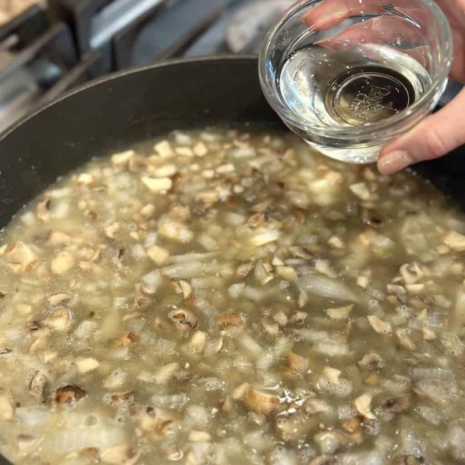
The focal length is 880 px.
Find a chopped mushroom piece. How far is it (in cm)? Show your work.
Pixel: (333, 441)
Opposite edges: (314, 441), (353, 441)
Span in the image = 353 - 314 = 39 px
True span: about 1.9 cm
Distance = focal length * true span / span in the image = 880 * 1.9 / 39 = 42.9 cm
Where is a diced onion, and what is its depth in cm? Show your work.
Pixel: (326, 288)
Opposite edges: (297, 279), (358, 297)
Span in the image = sqrt((358 - 297)^2 + (297 - 279)^2) = 64 px
True span: about 3.5 cm
Distance = focal length * true span / span in the image = 880 * 3.5 / 64 = 48.1 cm
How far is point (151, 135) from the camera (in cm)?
57.7
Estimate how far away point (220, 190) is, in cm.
54.4
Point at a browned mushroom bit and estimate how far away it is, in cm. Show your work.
Pixel: (68, 395)
Opposite edges: (53, 398), (85, 392)
Span in the image = sqrt((85 - 53)^2 + (398 - 392)^2) = 33 px
True span: about 1.7 cm
Distance = focal length * true span / span in the image = 880 * 1.7 / 33 = 45.3 cm
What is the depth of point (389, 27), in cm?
48.4
